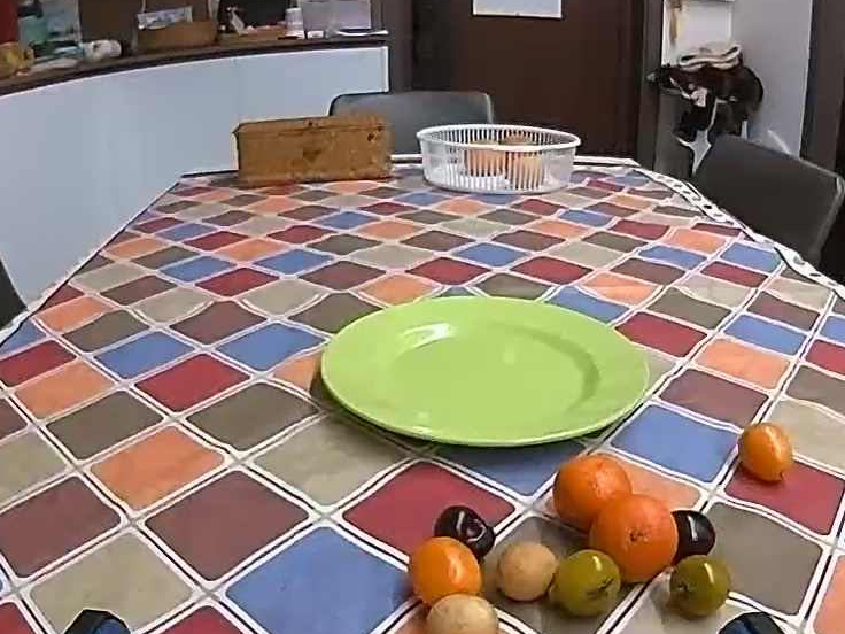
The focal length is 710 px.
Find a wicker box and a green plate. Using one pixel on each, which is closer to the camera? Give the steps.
Wicker box: at (351, 146), depth ≈ 109.3 cm
Green plate: at (466, 369), depth ≈ 49.7 cm
Depths: 49.7 < 109.3
Closer: green plate
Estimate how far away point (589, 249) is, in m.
0.771
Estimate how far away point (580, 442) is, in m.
0.425
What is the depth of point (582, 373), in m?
0.489
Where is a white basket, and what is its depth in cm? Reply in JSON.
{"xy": [466, 156], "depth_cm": 99.3}
